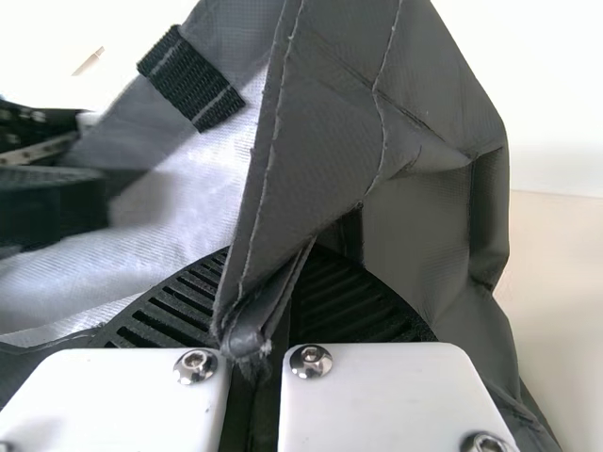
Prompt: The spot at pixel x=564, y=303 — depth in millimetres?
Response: Looks like 339 mm.

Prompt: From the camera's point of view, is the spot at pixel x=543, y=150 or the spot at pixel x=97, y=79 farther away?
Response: It's the spot at pixel x=97, y=79.

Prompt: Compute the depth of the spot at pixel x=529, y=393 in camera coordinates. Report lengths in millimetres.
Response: Roughly 314 mm from the viewpoint.

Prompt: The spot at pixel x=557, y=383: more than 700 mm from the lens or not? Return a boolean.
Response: False

